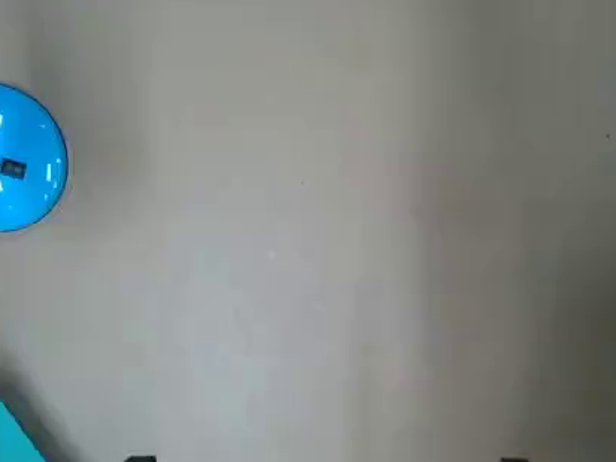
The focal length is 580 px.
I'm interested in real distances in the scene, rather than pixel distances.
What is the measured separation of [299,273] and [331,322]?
60mm

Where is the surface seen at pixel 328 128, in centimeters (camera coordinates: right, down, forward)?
(2.1, -9.8, 57.2)

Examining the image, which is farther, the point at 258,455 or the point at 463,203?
the point at 258,455

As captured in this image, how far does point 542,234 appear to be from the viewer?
1.835 feet

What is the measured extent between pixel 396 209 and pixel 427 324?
121 millimetres

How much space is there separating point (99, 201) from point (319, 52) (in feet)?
0.86

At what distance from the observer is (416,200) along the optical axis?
56.9cm

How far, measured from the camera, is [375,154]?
0.57 meters

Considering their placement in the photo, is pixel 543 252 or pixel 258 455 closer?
pixel 543 252

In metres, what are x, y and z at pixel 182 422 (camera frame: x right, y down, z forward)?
(-0.131, 0.202, 0.606)

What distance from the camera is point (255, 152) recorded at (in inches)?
22.82

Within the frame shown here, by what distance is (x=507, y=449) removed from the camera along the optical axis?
0.58 metres

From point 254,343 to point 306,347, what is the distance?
54mm

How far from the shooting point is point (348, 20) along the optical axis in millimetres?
563

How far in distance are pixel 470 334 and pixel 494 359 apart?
37mm

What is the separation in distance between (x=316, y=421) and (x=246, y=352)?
10.3 centimetres

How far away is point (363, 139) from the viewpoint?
569 millimetres

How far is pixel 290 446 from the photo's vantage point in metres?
0.60

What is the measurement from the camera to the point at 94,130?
1.943 ft

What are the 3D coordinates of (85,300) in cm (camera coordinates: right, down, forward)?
(-22.4, 7.2, 60.6)
